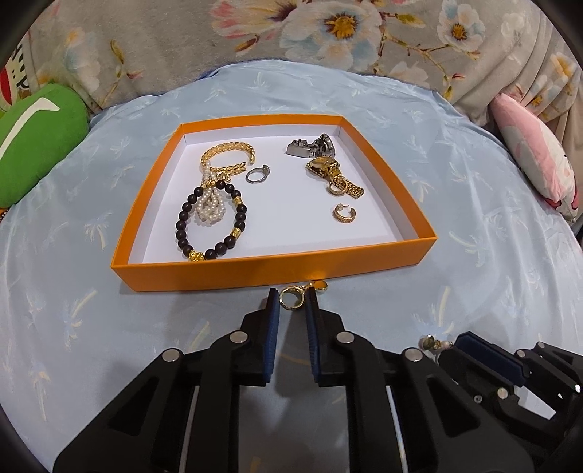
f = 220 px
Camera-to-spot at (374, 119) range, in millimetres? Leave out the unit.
310
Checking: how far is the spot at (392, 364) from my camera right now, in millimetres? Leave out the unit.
65
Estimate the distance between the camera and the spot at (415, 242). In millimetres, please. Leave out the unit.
125
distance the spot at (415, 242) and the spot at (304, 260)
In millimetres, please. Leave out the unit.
72
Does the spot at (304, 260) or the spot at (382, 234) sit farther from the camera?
spot at (382, 234)
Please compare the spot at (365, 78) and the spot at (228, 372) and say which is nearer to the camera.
spot at (228, 372)
